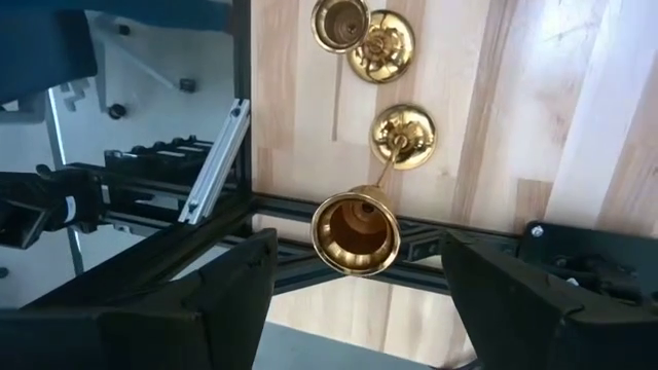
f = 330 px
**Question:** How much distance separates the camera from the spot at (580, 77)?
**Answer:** ~0.281 m

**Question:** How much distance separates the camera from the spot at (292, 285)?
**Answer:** ~0.255 m

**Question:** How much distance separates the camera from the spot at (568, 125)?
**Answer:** ~0.293 m

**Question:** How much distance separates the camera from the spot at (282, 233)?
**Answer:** ~0.396 m

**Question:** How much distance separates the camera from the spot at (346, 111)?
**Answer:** ~0.345 m

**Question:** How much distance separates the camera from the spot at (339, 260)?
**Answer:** ~0.124 m

